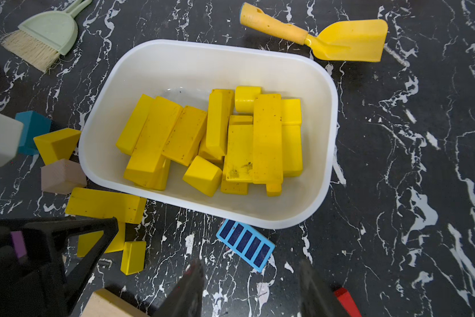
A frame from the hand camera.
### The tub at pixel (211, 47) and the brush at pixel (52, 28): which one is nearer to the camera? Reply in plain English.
Of the tub at pixel (211, 47) and the brush at pixel (52, 28), the one in front from the camera's view is the tub.

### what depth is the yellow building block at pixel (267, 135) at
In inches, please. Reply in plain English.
The yellow building block at pixel (267, 135) appears at a camera distance of 8 in.

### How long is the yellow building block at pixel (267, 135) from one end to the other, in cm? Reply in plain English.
In real life, the yellow building block at pixel (267, 135) is about 9 cm long.

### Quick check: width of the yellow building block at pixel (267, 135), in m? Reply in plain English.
The estimated width of the yellow building block at pixel (267, 135) is 0.03 m.

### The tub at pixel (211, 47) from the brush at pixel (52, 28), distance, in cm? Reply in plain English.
The vector from the tub at pixel (211, 47) to the brush at pixel (52, 28) has a length of 33 cm.

